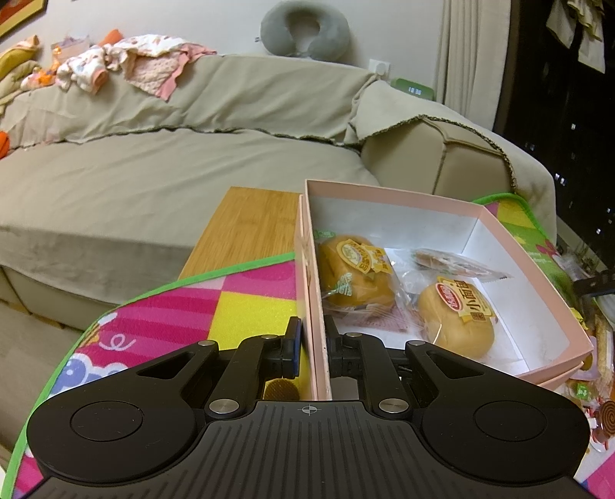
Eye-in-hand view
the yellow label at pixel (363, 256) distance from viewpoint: 21 cm
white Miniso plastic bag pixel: white Miniso plastic bag not visible
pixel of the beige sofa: (173, 169)
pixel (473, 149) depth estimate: 36 cm
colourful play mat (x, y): (246, 303)
